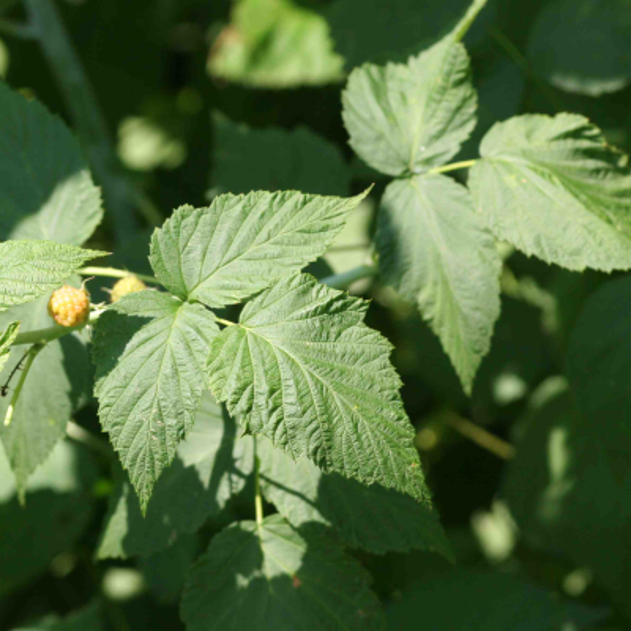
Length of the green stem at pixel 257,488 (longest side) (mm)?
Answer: About 27mm.
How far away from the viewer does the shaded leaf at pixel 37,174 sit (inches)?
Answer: About 13.1in.
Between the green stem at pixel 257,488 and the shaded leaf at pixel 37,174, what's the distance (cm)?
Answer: About 11.2cm.
